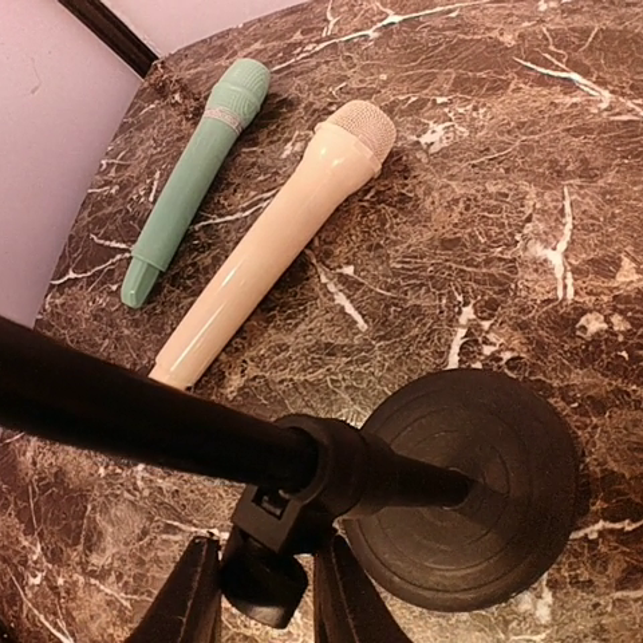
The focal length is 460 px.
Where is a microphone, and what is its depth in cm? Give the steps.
Position in the image: (239, 94)
Edge pixels: (172, 171), (206, 191)
Apparent span = √((206 − 172)² + (191 − 171)²) = 39 px
True span ≈ 3.2 cm
Depth = focal length × true span ÷ apparent span = 460 × 3.2 ÷ 39 = 37.7 cm
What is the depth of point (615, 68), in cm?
21.4
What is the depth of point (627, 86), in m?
0.206
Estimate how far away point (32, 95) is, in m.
0.471
